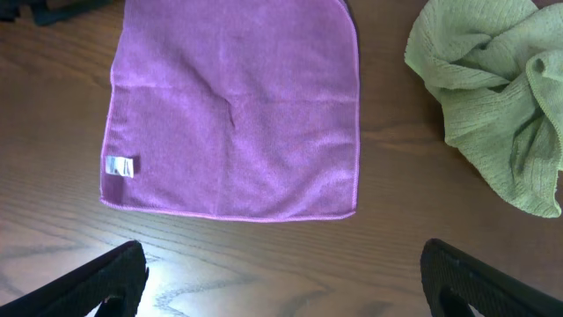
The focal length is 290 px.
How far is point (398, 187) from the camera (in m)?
0.344
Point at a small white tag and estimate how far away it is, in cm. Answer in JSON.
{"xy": [118, 164], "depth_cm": 32.6}
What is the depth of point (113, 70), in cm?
33.4
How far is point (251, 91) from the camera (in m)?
0.338
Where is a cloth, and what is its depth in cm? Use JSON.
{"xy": [233, 132], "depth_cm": 33.4}
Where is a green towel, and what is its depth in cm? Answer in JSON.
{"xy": [484, 54], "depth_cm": 32.8}
